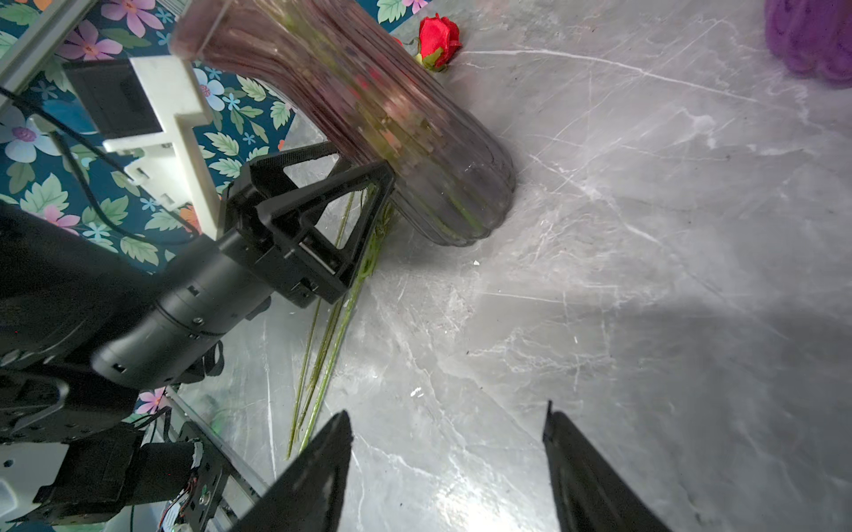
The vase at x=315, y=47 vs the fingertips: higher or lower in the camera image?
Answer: higher
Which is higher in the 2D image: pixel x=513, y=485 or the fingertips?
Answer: the fingertips
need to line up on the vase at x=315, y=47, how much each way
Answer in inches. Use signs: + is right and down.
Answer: [-3, -4]
